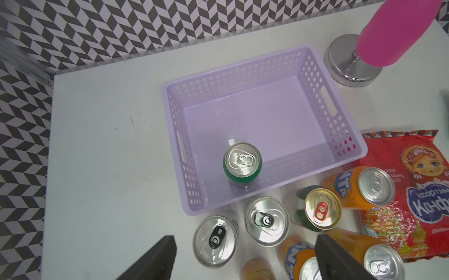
Should I advise someone starting from the orange can seen at (362, 187) to search to the left in the image for the green Sprite can seen at (242, 159)? yes
If the orange can seen at (362, 187) and the green Sprite can seen at (242, 159) were accidentally swapped, on which side of the orange can seen at (362, 187) would the green Sprite can seen at (242, 159) then be, left or right? right
